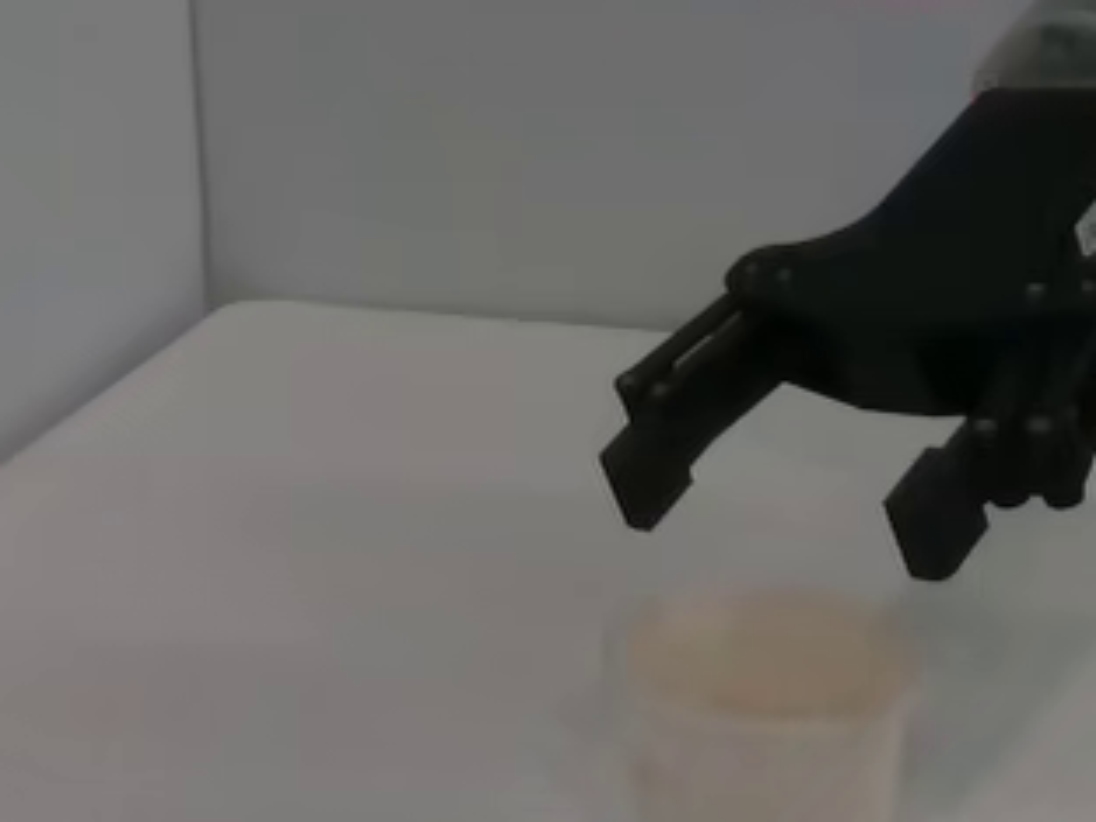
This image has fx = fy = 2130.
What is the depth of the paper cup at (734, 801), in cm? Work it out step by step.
True span ≈ 6.1 cm
Opposite edges: (632, 801), (898, 801)
Span in pixels = 898 − 632 = 266 px
Depth = focal length × true span ÷ span in pixels = 2130 × 6.1 ÷ 266 = 48.8 cm
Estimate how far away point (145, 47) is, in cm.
99.0
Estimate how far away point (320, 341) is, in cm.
100.7
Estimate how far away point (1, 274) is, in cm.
87.0
